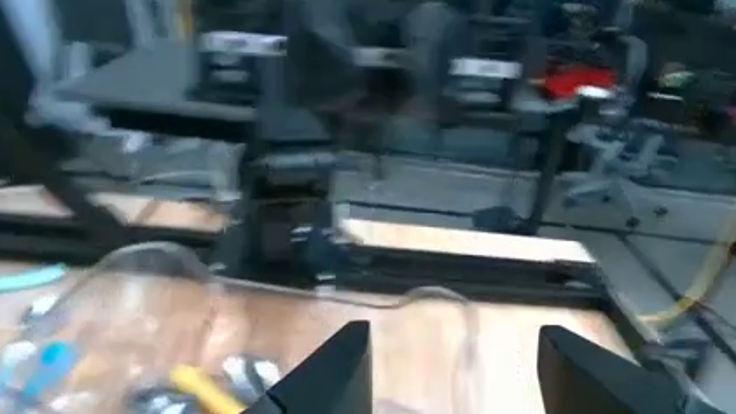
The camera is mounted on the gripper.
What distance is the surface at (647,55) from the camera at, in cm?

Roughly 201.5 cm.

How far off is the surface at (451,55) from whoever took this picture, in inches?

It's roughly 12.6 in from the lens.

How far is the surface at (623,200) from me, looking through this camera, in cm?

The surface at (623,200) sits about 328.8 cm away.

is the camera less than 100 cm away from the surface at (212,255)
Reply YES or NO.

YES.

